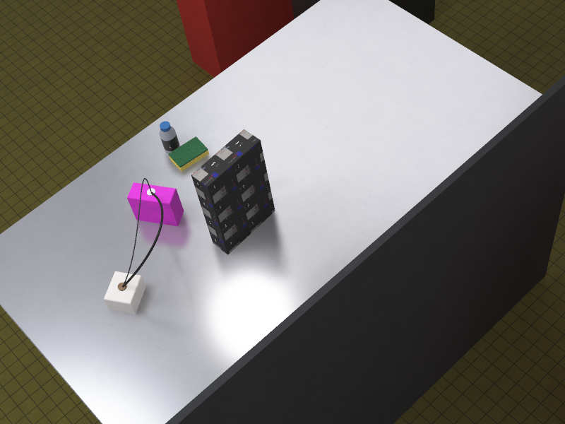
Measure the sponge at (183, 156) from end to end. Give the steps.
Actual size ≈ 10.3 cm
Edges: (173, 163), (203, 144)
Size in pixels = sqrt((203 - 173)^2 + (163 - 144)^2) = 36 px
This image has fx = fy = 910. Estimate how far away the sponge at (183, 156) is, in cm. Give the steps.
Distance = focal length * actual size / size in pixels = 910 * 10.3 / 36 = 260.4 cm
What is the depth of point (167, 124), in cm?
260.3
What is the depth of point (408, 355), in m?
2.74
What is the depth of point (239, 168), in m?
2.26
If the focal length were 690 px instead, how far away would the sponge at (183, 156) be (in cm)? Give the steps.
Distance = focal length * actual size / size in pixels = 690 * 10.3 / 36 = 197.4 cm
